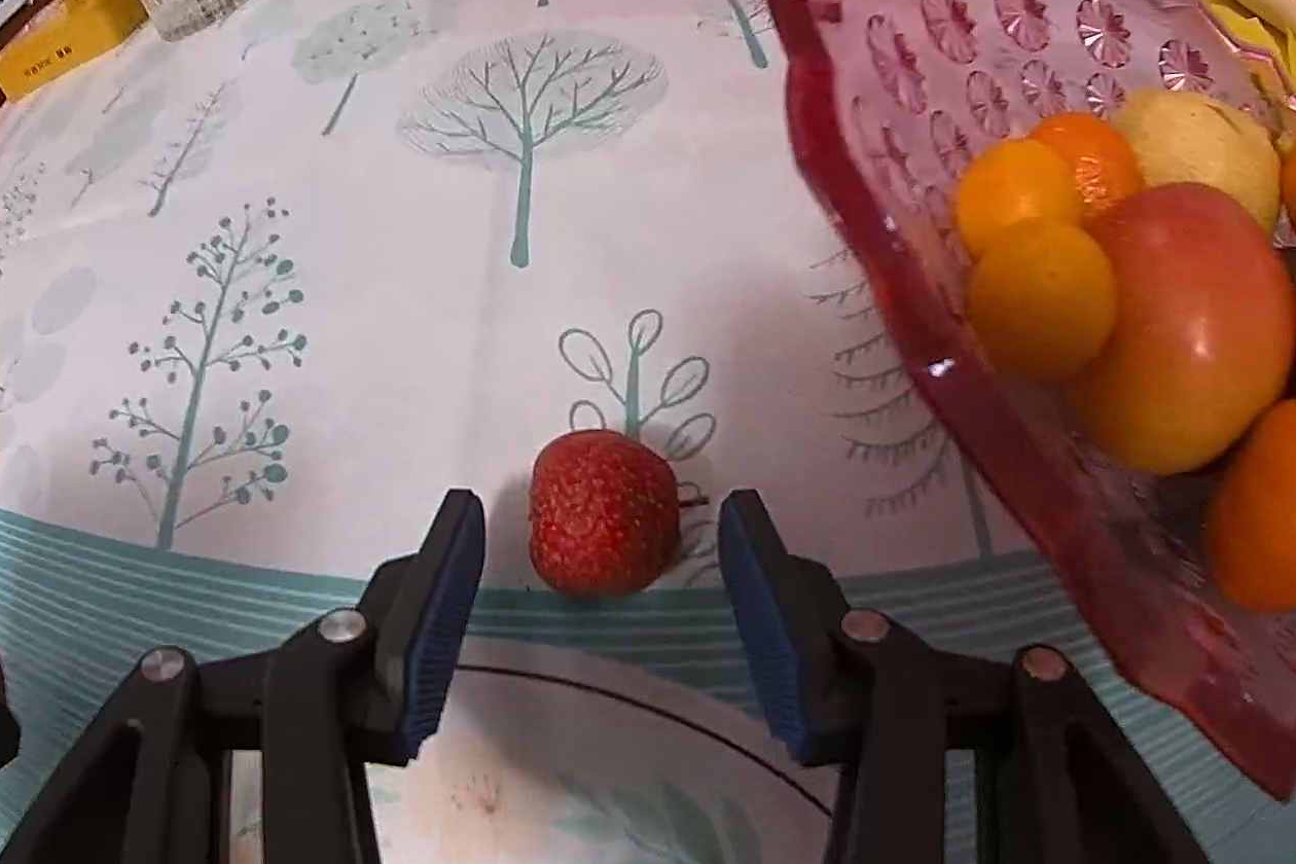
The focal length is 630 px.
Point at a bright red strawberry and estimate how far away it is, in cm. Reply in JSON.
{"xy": [601, 494], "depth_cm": 10.8}
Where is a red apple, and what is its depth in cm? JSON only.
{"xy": [1132, 405], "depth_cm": 9.3}
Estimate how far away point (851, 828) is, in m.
0.04
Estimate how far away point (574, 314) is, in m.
0.16
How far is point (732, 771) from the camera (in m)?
0.10
